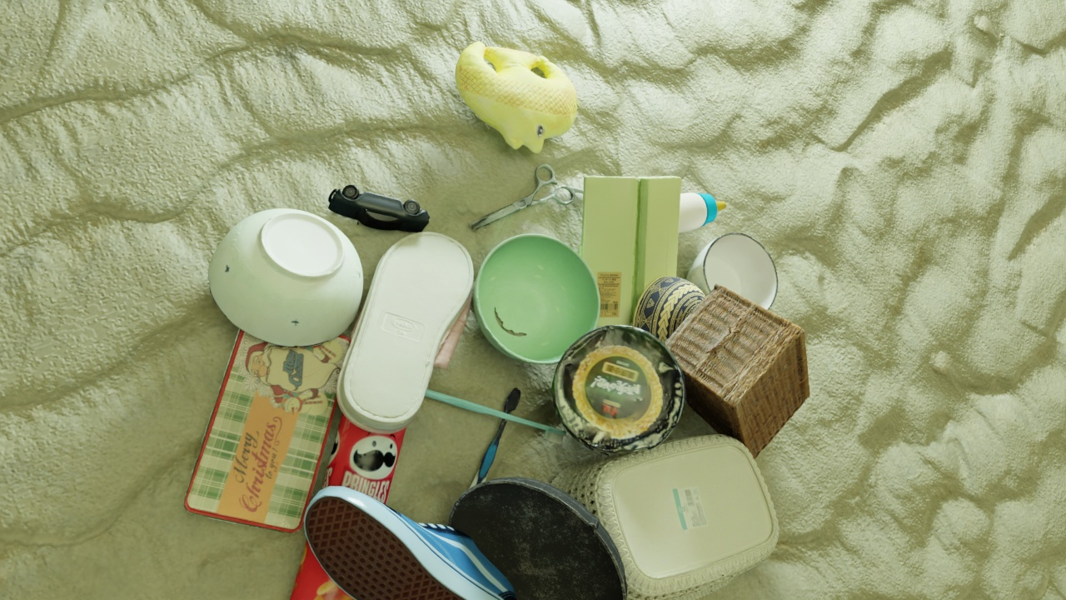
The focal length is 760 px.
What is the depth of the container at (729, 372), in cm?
88.3
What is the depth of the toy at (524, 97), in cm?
95.3
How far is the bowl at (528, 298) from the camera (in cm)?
88.3
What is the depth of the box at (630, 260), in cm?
93.6
